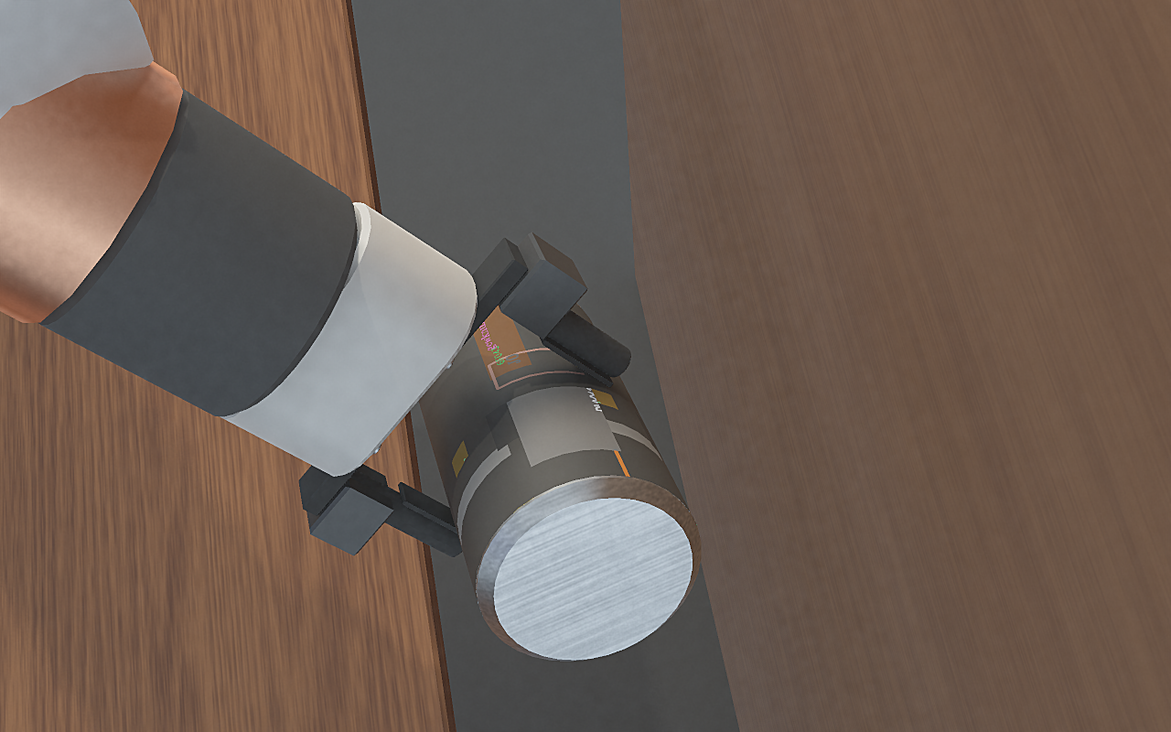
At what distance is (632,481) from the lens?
40.2 centimetres

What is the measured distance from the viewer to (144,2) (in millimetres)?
728

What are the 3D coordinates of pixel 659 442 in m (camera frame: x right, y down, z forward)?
(0.081, 0.084, 1.615)

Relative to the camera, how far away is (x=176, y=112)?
1.192 ft

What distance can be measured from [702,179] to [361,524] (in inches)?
22.19

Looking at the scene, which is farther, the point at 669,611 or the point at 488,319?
the point at 488,319

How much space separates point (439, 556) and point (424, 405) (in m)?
1.11

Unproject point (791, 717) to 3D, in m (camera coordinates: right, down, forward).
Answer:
(0.146, 0.248, 1.033)

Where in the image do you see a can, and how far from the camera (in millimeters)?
(557, 498), 397 millimeters

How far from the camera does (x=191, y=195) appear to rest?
0.36 m

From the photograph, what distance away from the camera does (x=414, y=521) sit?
1.497 feet

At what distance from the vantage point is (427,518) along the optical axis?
0.46 meters

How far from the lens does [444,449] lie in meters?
0.45

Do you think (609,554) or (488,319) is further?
(488,319)

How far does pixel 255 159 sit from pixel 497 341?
0.367 feet

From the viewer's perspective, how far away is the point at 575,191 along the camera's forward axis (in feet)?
5.79

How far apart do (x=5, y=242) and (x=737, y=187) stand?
530mm

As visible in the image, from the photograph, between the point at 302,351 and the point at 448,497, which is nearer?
the point at 302,351
